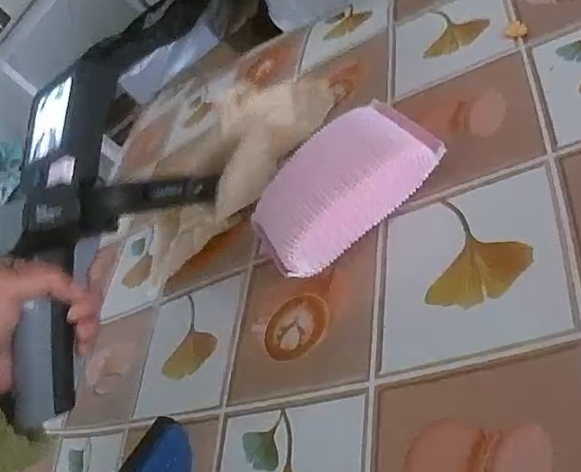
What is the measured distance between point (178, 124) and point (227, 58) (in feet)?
2.615

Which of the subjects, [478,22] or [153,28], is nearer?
[478,22]

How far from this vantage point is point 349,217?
0.960 ft

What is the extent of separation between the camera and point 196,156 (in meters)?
0.525

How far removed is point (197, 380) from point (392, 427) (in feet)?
0.481

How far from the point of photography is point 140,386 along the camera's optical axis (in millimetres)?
367

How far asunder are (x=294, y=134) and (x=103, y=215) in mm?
159

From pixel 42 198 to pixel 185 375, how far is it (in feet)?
0.459

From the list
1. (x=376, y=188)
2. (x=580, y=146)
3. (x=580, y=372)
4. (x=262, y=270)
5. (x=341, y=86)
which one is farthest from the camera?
(x=341, y=86)

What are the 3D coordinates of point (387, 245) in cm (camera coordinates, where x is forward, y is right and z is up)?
(28.8, 5.1, -0.5)

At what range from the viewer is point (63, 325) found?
0.925 ft

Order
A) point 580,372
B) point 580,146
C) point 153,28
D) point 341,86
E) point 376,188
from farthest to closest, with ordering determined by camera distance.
point 153,28, point 341,86, point 376,188, point 580,146, point 580,372

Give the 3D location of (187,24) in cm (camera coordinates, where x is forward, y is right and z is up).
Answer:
(129.7, -26.9, 51.8)

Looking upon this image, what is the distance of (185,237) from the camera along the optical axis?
0.413 metres

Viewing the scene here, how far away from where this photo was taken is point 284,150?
40.4 cm

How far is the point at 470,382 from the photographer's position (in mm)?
212

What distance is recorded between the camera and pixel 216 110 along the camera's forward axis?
56.3 cm

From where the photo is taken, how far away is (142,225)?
512mm

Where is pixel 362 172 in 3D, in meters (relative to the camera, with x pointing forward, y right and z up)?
(0.292, 0.037, 0.034)

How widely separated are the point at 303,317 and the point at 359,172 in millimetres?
83

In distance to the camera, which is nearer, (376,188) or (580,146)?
(580,146)

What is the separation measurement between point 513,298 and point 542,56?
163mm

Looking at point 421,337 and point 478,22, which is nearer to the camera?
point 421,337
